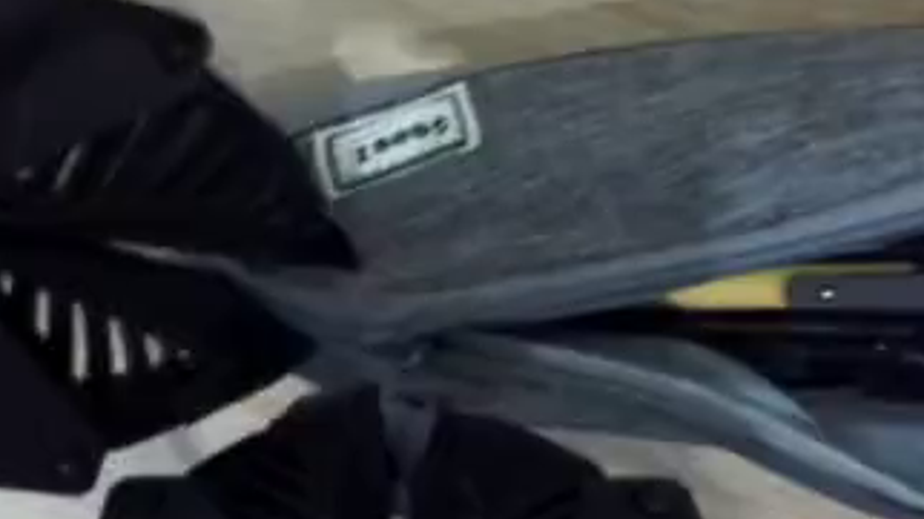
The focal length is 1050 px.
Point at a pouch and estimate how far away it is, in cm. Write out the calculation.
Location: (555, 187)
Edges: (711, 442), (806, 34)
Apparent span = √((806 - 711)² + (442 - 34)²) = 419 px
Actual span ≈ 8.7 cm
Depth = focal length × actual span / apparent span = 1050 × 8.7 / 419 = 21.8 cm
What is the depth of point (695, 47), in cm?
22.4
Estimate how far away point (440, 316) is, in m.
0.202
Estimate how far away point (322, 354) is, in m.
0.219
